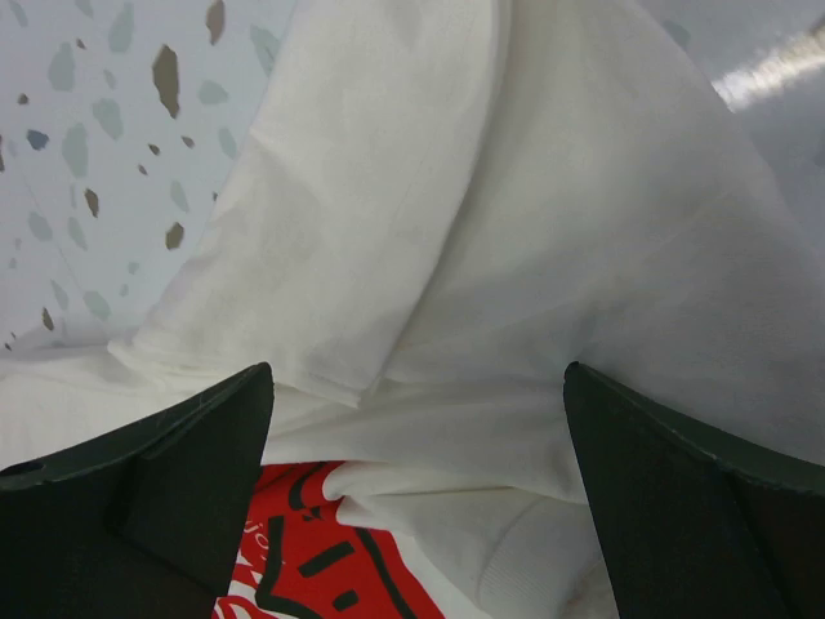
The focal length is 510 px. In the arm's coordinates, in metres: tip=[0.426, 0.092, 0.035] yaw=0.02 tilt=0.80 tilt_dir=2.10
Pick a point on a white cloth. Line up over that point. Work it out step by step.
White cloth: at (623, 237)
Where the gripper would land: (434, 368)
Error right in the image ≈ 0.053 m
Error up in the image ≈ 0.041 m
Image right, in the arm's axes = (cos(yaw), sin(yaw)) = (cos(0.02), sin(0.02)) = (1.000, 0.020)
Image up, in the arm's axes = (-sin(yaw), cos(yaw)) = (-0.020, 1.000)
Move = error right × image right + error up × image up = 0.053 × (1.000, 0.020) + 0.041 × (-0.020, 1.000) = (0.052, 0.042) m
Goal = tip + move = (0.426, 0.092) + (0.052, 0.042) = (0.478, 0.134) m
Length of the move = √(0.052² + 0.042²) = 0.067 m
Lined up before the move (within 0.02 m)? 0.067 ≥ 0.02, so no
